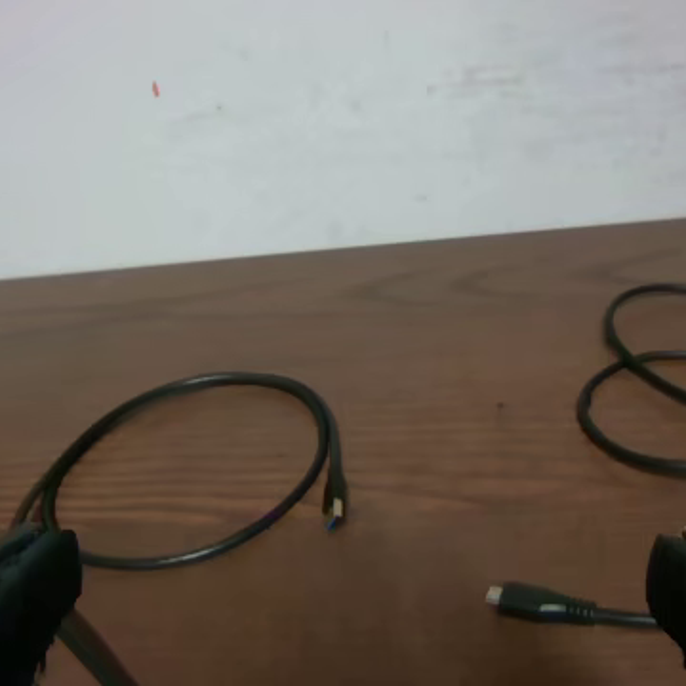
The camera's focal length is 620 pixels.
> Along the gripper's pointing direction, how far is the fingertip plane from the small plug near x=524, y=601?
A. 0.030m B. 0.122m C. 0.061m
B
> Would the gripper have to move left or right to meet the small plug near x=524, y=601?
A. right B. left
A
